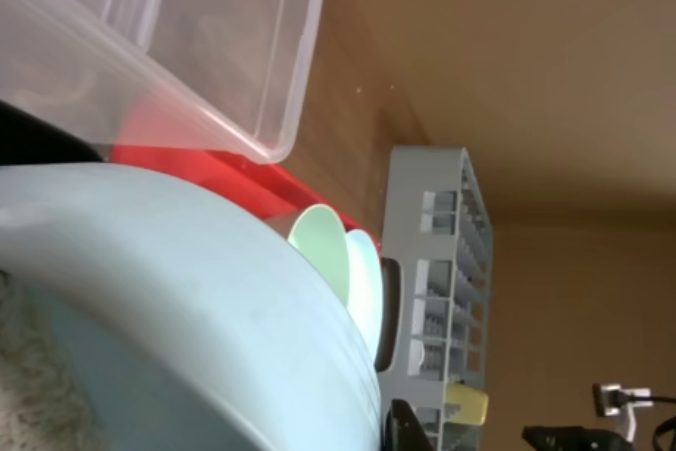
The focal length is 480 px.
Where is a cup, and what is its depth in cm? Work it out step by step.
Position in the image: (465, 407)
Endpoints: (463, 425), (468, 387)
Size in pixels = √((468 - 463)² + (425 - 387)²) = 38 px
Physical size ≈ 6.5 cm
Distance = focal length × physical size / size in pixels = 480 × 6.5 / 38 = 82.1 cm
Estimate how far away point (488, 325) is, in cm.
109.7
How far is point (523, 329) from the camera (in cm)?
107.3
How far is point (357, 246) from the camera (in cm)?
53.1
